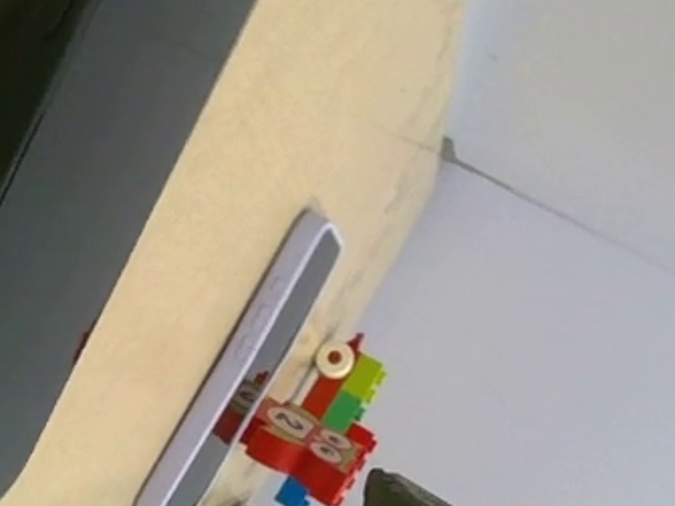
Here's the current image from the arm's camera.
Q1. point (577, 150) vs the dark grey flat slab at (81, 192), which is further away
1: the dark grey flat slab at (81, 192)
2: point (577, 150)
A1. 2

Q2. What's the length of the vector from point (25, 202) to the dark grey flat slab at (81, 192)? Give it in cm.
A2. 1.8 cm

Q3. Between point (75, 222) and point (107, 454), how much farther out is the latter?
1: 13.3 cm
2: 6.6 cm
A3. 1

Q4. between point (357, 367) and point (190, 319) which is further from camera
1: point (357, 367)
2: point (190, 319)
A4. 1

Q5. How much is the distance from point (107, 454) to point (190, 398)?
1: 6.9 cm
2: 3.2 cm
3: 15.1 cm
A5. 1

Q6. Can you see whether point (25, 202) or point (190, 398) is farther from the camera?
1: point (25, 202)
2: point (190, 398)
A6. 2

